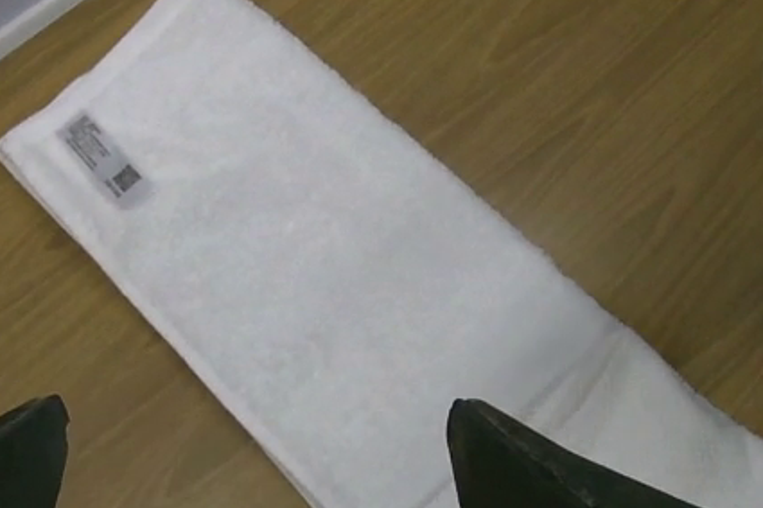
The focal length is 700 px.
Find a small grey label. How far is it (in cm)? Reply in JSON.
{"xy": [103, 157], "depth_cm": 45.5}
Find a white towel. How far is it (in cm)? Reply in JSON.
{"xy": [315, 254], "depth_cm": 43.1}
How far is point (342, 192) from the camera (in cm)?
44.2
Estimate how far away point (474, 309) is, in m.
0.422
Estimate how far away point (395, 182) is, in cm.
44.3
